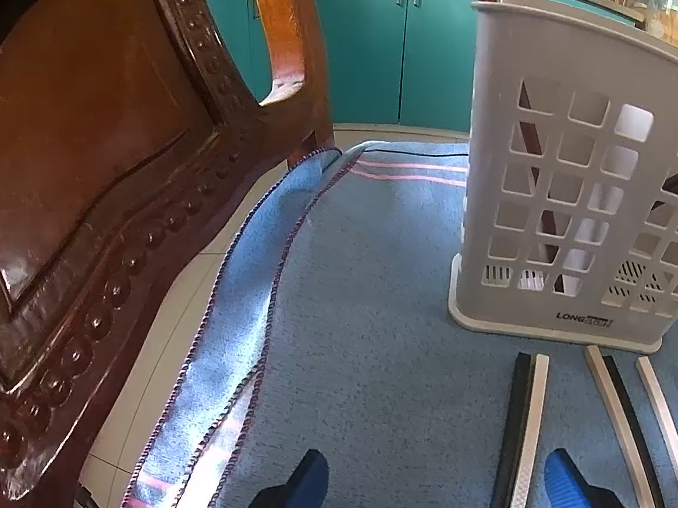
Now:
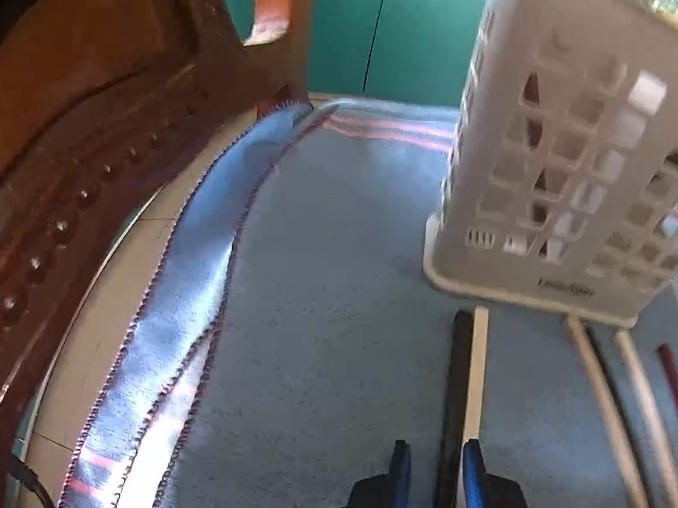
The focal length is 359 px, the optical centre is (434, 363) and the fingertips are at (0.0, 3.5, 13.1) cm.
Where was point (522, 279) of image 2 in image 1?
[541, 314]
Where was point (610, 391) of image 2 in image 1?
[629, 419]
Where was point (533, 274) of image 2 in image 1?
[551, 308]
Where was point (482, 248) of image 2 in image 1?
[500, 287]
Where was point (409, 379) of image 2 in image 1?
[435, 415]
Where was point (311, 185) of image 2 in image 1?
[341, 232]
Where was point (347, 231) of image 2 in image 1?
[376, 275]
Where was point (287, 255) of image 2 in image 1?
[321, 301]
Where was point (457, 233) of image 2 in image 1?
[473, 275]
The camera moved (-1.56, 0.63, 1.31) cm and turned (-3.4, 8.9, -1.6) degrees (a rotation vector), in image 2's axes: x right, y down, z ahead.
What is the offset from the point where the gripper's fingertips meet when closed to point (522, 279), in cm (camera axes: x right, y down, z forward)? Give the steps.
Same point in image 1: (541, 314)
Lens distortion: small
Corrected for the turn = (541, 314) rotated by (3.4, -8.9, 1.6) degrees = (485, 296)
Disparity in x = 485 − 522 = -37 px
Pixels from centre = 485 − 434 = 51 px
Depth = (focal length × move right − pixels from centre × move ahead) / disparity = (359 × (-1.56) − 51 × 1.31) / (-37) = (-560.04 − 66.81) / (-37) = -626.85 / (-37) = 16.9 cm
Right of the camera ≈ 4.3 cm
Down from the camera ≈ -4.1 cm
From the fingertips = (right, down, depth) − fingertips = (4.3, -4.1, 16.9) − (0.0, 3.5, 13.1) = (4.3, -7.6, 3.8) cm
Would closing now pinch that exact spot? no
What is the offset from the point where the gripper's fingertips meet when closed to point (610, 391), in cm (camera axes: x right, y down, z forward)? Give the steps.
Same point in image 1: (629, 419)
Lens distortion: too large to triangulate
Estimated depth ≈ 16.5 cm
Right of the camera ≈ 8.8 cm
Down from the camera ≈ 1.4 cm
From the fingertips = (right, down, depth) − fingertips = (8.8, 1.4, 16.5) − (0.0, 3.5, 13.1) = (8.8, -2.1, 3.4) cm
Would closing now pinch that exact spot? no
